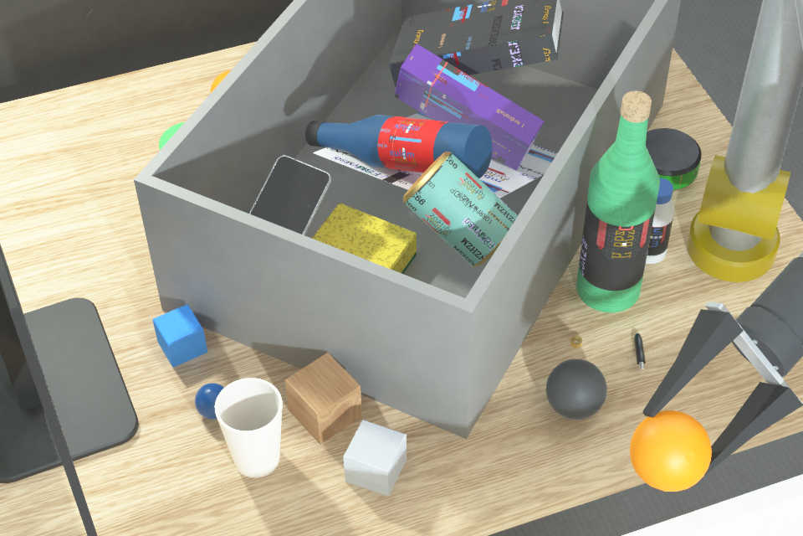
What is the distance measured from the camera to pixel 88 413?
1.585 metres

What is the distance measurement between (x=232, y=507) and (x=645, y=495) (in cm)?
114.4

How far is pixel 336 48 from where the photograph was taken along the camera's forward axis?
1.849 m

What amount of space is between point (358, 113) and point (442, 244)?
25.9 centimetres

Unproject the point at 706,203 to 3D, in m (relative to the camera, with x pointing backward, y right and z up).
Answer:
(-1.647, 0.351, 0.075)

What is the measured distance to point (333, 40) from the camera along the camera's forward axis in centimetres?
183.0

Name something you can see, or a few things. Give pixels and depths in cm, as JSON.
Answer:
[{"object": "ball", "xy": [207, 399], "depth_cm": 156.2}, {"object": "box", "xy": [467, 104], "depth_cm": 166.4}]

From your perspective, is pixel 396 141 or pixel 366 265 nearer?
pixel 366 265

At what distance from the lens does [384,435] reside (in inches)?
59.52

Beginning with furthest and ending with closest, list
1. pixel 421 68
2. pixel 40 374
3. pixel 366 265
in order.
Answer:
pixel 421 68
pixel 366 265
pixel 40 374

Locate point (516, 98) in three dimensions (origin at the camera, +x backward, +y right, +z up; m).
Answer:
(-1.920, 0.154, 0.227)

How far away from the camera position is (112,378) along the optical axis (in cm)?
161.6

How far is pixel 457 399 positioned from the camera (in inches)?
59.95

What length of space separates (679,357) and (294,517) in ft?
1.475

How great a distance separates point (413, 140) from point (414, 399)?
0.286 meters

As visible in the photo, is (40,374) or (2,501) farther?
(2,501)

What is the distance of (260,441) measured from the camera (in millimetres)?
1476

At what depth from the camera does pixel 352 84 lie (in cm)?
193.7
